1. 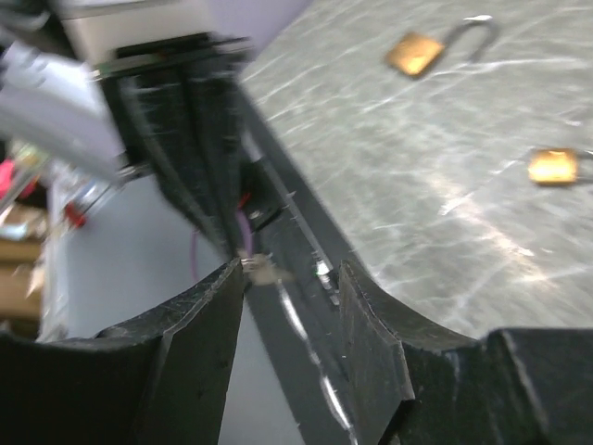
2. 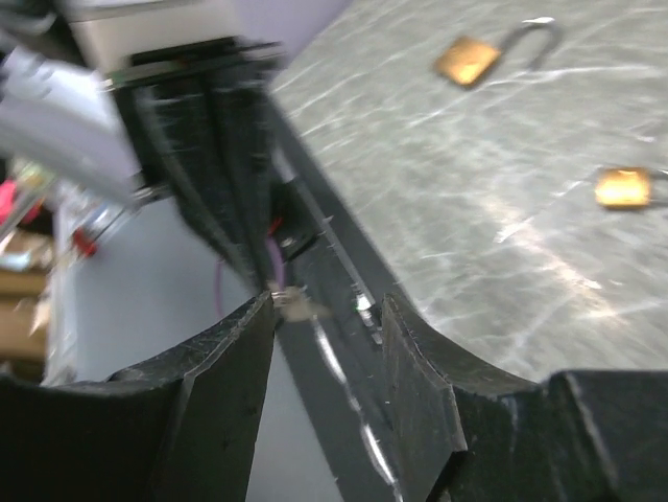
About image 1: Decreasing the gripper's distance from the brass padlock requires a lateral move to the right.
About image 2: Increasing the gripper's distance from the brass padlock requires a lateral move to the left.
